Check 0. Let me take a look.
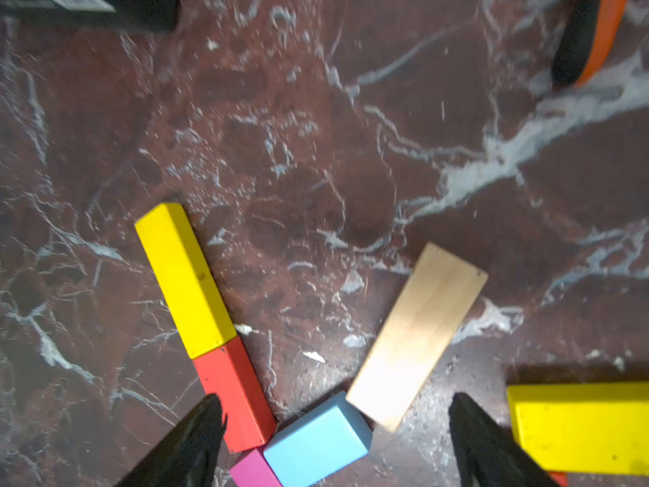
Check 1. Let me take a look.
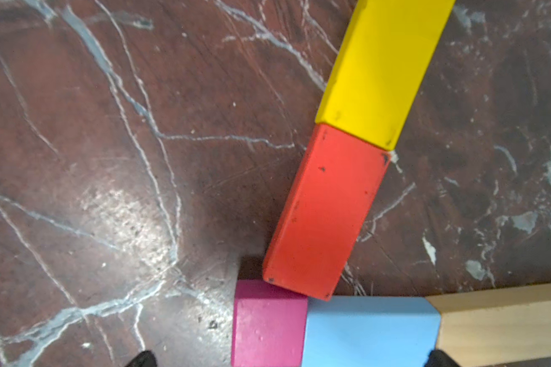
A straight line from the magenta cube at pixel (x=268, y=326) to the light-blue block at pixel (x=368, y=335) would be 4.4 cm long.
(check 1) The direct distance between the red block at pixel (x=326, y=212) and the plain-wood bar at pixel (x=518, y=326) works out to 10.9 cm.
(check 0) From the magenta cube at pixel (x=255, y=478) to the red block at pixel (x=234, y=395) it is 4.9 cm.
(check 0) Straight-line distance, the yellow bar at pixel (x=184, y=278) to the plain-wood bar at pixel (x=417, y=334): 14.1 cm.
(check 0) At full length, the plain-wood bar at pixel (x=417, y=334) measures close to 8.9 cm.
